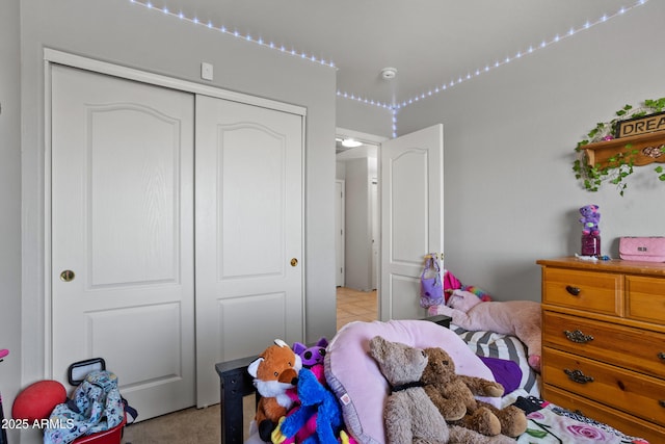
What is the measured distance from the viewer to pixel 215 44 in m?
2.17

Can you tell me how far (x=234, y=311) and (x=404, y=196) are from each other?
6.06 ft

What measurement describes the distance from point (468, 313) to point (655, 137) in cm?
159

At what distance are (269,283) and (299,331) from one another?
463mm

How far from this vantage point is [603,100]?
212cm

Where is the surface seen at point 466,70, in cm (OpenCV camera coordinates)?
(114, -129, 277)

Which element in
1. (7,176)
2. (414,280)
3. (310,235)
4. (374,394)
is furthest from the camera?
(414,280)

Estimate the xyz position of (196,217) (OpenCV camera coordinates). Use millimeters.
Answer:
(-885, -27, 2127)

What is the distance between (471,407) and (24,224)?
2167mm

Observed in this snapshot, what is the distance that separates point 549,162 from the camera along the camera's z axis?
2.38 meters

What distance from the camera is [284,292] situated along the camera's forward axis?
97.7 inches

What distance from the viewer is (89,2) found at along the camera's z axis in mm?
1793

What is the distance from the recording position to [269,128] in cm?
241

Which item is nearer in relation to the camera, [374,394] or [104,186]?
[374,394]

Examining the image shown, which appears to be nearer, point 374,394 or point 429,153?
point 374,394

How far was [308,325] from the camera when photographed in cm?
256

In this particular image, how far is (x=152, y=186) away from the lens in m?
2.01

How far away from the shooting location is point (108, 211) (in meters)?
1.88

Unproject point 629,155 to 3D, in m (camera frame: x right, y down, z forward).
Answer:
(1.78, -0.40, 1.96)

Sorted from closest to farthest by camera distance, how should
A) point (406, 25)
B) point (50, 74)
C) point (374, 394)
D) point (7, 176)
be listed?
1. point (374, 394)
2. point (7, 176)
3. point (50, 74)
4. point (406, 25)

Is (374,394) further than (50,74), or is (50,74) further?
(50,74)

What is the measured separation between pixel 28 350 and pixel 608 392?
2.90 m

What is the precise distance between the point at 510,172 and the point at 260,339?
2.35 meters
